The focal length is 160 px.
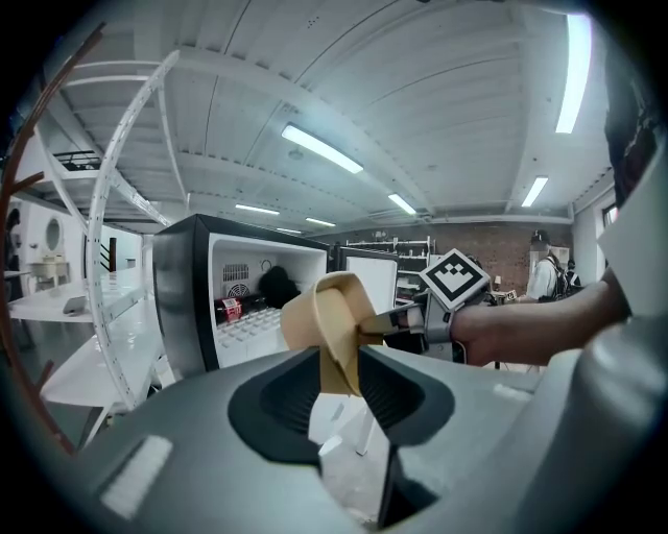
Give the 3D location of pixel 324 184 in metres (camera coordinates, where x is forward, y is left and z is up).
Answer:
(3.260, 0.229, 1.868)

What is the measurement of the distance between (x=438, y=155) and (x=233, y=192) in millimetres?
4436

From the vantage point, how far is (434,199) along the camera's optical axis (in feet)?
10.898

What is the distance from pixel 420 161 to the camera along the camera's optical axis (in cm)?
206.6

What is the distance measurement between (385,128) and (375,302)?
213.1 centimetres

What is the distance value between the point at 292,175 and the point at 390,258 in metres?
3.089

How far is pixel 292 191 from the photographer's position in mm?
3495

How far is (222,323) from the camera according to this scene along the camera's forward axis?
318 millimetres

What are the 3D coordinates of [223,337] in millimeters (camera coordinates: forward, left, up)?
(268, 225, -143)

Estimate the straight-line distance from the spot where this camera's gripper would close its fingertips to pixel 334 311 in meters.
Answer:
0.126

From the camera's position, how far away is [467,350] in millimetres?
141

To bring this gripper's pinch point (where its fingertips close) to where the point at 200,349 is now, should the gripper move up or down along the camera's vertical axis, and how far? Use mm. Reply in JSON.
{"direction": "down", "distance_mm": 60}

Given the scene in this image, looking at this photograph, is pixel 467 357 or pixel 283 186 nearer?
pixel 467 357

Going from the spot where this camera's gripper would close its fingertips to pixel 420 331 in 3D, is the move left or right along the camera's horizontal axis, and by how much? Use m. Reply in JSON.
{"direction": "right", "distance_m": 0.101}

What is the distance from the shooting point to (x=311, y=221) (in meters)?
4.819

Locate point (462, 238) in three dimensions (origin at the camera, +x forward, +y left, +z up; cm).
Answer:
(348.2, -342.0, 78.6)

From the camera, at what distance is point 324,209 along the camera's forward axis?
4.564 meters

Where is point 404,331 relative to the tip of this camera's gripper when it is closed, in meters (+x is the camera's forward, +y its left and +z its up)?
(0.082, -0.086, -0.032)

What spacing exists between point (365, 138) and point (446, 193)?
2.378 meters

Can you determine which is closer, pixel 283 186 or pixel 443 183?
pixel 443 183

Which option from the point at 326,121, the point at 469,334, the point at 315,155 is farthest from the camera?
the point at 315,155

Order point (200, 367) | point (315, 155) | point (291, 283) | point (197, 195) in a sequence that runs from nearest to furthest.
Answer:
point (200, 367) → point (291, 283) → point (315, 155) → point (197, 195)

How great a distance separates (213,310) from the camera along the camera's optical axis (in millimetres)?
186

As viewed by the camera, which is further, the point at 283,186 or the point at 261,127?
the point at 283,186

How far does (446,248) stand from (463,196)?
1446 mm

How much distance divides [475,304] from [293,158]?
7.450ft

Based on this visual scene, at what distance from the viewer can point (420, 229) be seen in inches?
165.44
